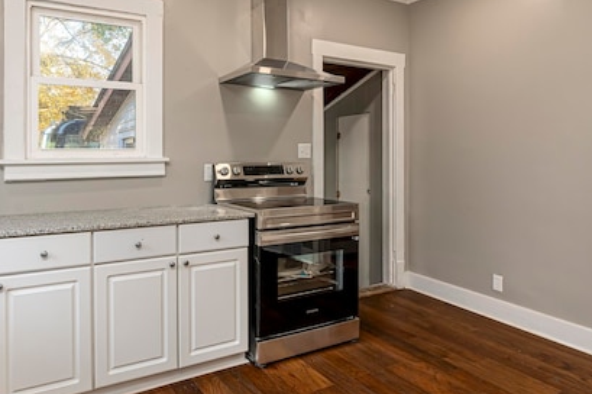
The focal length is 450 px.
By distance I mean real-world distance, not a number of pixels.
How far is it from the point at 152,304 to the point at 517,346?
2.43 meters

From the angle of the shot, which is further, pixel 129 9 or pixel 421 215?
pixel 421 215

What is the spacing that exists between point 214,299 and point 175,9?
1961mm

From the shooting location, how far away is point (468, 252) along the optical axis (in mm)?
3945

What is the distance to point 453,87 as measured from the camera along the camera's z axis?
3975 millimetres

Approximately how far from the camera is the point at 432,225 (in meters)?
4.24

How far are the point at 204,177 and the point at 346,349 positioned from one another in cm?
152

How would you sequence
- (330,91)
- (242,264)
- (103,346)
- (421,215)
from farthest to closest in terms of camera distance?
(330,91) > (421,215) > (242,264) > (103,346)

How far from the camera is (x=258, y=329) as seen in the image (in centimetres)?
279

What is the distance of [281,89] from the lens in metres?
3.55

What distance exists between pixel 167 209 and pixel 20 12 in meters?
1.46

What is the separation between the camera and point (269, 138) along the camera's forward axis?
3.53 metres

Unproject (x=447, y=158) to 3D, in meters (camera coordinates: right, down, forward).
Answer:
(1.31, -0.34, 4.06)

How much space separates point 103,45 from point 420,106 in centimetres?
282

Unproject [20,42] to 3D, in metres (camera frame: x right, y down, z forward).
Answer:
(-1.61, -0.90, 2.47)

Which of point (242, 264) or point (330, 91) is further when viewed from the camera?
point (330, 91)

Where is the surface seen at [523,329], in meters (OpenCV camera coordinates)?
(1.65, 0.97, 3.55)

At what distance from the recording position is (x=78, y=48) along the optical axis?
2.72 metres

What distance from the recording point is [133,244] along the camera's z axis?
238 centimetres

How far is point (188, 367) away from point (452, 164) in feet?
8.94

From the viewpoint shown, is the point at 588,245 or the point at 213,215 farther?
the point at 588,245

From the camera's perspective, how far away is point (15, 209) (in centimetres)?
251

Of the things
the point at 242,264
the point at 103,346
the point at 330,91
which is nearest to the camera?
the point at 103,346
